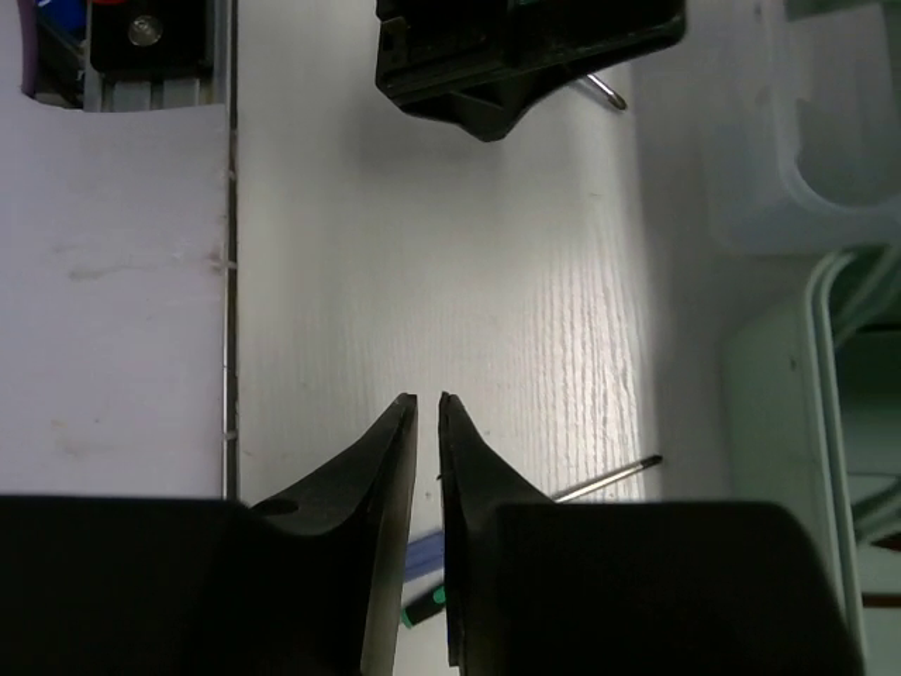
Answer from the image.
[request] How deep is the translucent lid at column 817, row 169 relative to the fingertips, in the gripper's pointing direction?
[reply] 190mm
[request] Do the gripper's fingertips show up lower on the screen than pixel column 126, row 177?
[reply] yes
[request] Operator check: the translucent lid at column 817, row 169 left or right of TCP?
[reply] right
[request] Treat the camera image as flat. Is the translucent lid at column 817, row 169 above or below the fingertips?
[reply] above
